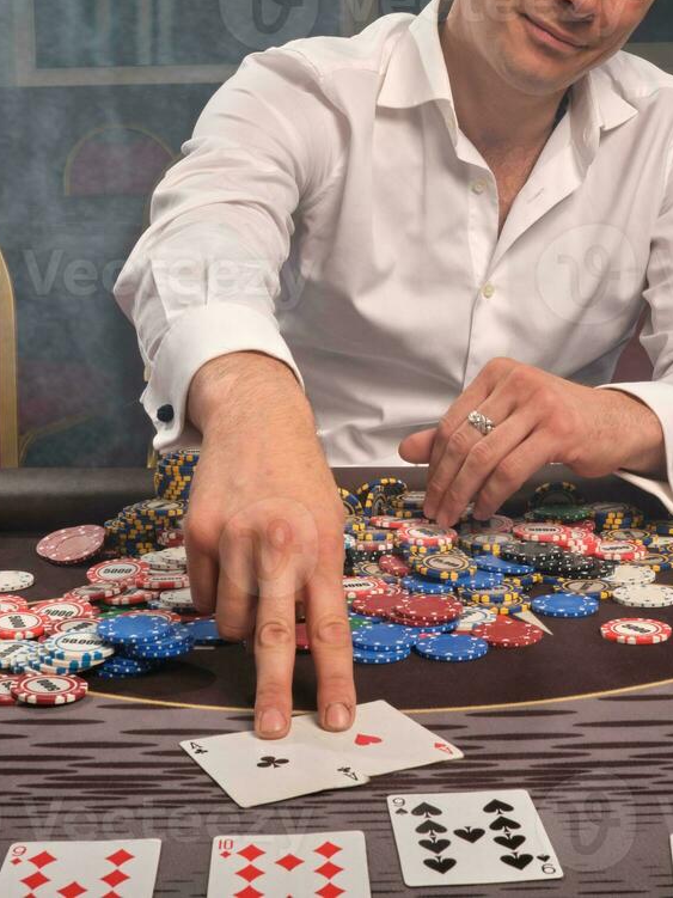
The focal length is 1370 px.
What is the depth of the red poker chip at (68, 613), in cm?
107.0
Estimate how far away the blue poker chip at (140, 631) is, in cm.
98.3
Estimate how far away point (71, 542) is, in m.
1.24
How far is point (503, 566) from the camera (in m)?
1.17
